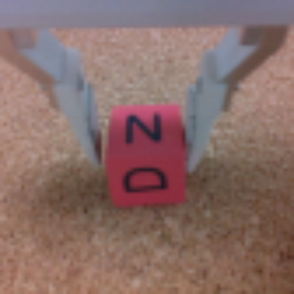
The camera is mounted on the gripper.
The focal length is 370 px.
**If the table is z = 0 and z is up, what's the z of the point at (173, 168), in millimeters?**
About 20 mm.

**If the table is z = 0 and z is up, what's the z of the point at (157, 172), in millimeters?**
About 17 mm.

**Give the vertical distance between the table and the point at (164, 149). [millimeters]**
About 28 mm.

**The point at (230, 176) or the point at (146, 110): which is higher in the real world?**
The point at (146, 110).

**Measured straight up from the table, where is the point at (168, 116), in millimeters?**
About 32 mm.

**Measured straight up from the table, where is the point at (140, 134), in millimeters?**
About 30 mm.

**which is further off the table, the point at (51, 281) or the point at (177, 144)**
The point at (177, 144).

